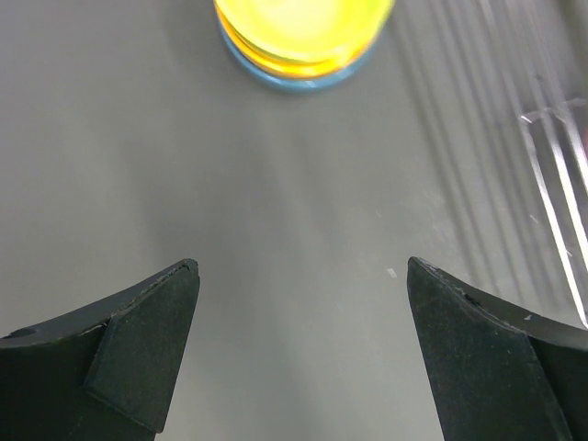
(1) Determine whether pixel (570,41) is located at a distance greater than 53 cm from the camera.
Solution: No
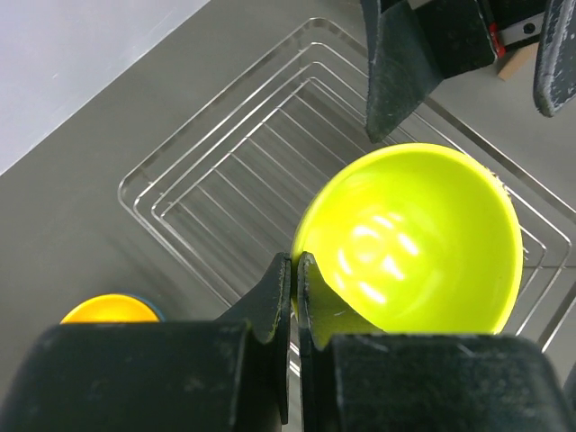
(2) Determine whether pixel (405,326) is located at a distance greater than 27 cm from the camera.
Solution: No
